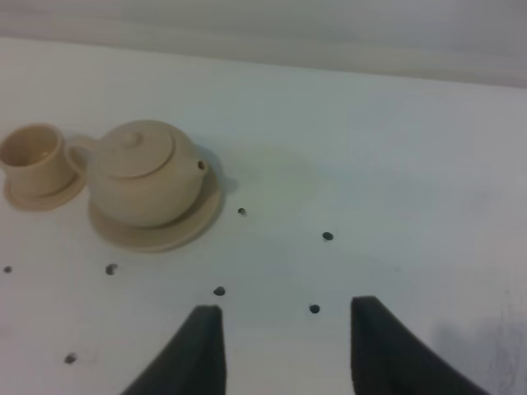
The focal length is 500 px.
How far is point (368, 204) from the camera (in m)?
0.404
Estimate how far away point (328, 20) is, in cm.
51.0
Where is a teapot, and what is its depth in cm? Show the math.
Pixel: (145, 170)
Opposite edges: (91, 198), (189, 138)
Span in pixels = sqrt((189 - 91)^2 + (198 - 138)^2) = 115 px
Real span ≈ 8.5 cm
Depth = focal length * real span / span in pixels = 500 * 8.5 / 115 = 37.0 cm
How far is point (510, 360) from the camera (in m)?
0.322
